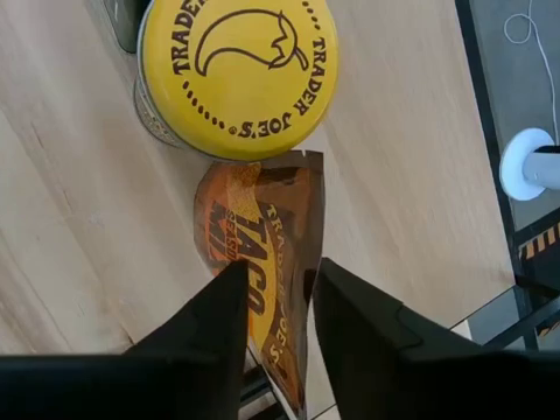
1. how far the spot at pixel [452, 91] from the spot at pixel [544, 361]
I need it in cm. Answer in JSON.
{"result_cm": 24.5}
2. which one is more distant the spot at pixel [415, 289] or the spot at pixel [550, 235]
Answer in JSON.
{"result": "spot at pixel [550, 235]"}
3. How far from the camera would you say the spot at pixel [422, 23] is? I need it in cm. Answer in JSON.
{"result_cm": 23.2}
4. which is nearer, the spot at pixel [544, 361] or the spot at pixel [245, 224]
Answer in JSON.
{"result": "spot at pixel [544, 361]"}
5. Tell me how far into the scene the spot at pixel [452, 91] sits, measured from the camera. I need it in cm. Answer in JSON.
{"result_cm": 24.9}
6. Quick one: depth of the spot at pixel [236, 252]? I need it in cm. Answer in JSON.
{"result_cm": 13.2}
